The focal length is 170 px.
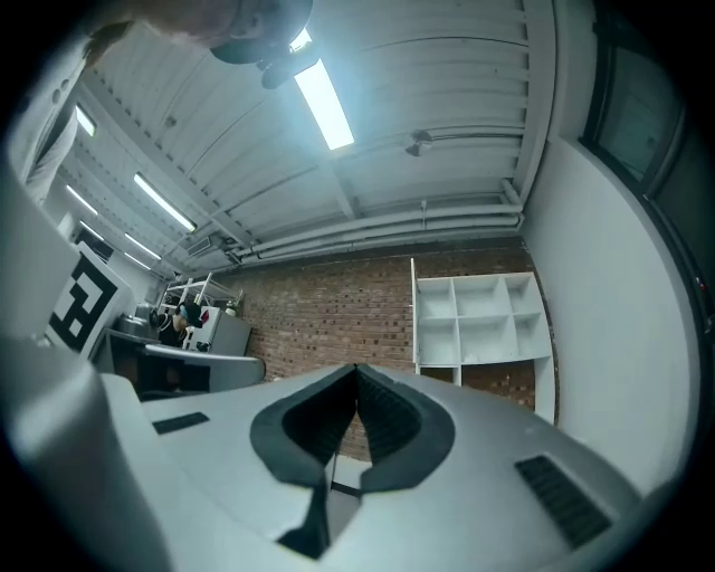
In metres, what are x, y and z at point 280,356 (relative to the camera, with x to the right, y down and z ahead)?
(-0.849, 0.821, 1.707)

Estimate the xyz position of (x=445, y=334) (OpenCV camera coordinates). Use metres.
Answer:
(0.705, 0.409, 1.229)

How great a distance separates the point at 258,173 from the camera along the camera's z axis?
5.008 feet

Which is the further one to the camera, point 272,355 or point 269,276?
point 269,276

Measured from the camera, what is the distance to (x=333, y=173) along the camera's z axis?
1.337 m

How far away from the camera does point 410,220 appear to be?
157.8 cm

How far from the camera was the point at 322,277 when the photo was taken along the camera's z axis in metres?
2.031

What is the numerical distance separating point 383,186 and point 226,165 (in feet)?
5.929

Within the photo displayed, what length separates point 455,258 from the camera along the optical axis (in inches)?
61.98

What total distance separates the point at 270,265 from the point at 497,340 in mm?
2975

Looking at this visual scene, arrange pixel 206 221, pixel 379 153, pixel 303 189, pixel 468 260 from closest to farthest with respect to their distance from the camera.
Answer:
pixel 379 153 < pixel 468 260 < pixel 303 189 < pixel 206 221

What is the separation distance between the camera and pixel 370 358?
1.421 metres

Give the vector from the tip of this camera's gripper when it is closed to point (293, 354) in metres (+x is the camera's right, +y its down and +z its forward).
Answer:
(-0.679, 0.715, 1.570)

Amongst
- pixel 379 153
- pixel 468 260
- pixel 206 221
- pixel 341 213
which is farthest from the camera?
pixel 206 221

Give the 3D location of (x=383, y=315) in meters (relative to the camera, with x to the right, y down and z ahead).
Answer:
(0.253, 0.303, 1.562)

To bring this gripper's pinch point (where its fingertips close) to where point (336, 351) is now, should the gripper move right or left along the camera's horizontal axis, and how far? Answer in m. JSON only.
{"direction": "left", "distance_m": 0.186}

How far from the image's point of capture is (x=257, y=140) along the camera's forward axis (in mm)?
1182

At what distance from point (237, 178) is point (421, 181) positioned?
6.834ft

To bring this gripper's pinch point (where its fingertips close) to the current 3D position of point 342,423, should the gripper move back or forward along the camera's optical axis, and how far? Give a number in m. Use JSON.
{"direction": "back", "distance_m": 0.020}

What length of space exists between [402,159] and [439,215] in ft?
2.042

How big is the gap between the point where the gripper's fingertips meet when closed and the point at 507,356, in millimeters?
1401

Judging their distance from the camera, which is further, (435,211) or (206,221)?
(206,221)

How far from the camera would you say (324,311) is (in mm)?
1799

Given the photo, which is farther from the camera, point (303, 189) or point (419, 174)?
point (303, 189)

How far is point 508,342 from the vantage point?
2.975 ft

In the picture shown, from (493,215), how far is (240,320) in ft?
9.947

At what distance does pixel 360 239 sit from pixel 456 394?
6.185 feet
